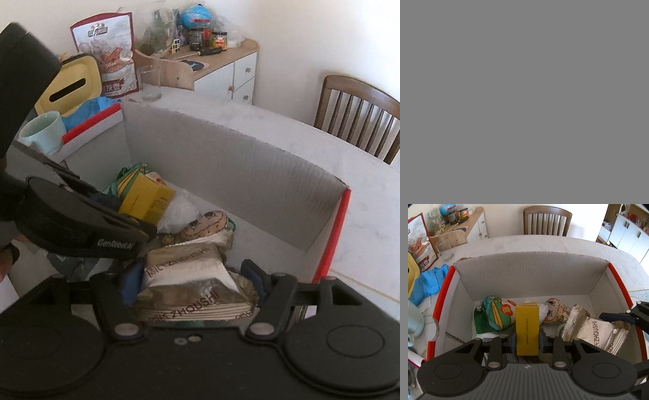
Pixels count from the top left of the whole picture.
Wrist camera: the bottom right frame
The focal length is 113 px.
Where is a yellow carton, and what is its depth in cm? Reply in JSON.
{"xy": [527, 327], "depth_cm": 13.2}
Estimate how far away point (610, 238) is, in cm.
171.8
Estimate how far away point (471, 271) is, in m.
0.163
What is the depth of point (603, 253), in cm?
36.9
